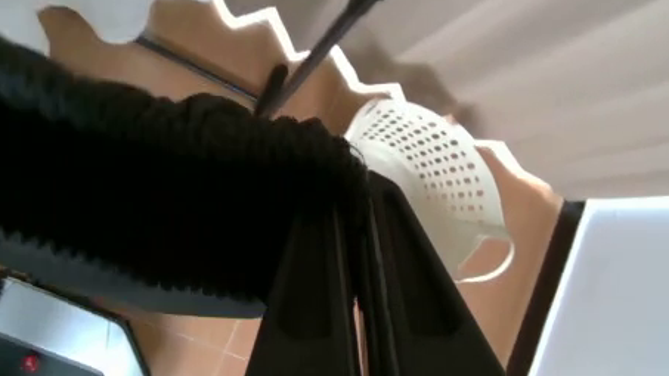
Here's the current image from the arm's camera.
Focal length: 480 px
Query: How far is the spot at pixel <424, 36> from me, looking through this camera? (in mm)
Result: 1033
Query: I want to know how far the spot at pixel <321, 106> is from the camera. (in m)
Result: 1.303
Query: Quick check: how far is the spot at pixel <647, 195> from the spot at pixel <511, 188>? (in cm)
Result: 35.0
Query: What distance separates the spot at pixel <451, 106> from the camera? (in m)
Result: 1.277
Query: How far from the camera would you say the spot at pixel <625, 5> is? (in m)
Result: 0.727
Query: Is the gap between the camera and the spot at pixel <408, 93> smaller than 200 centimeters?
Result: Yes
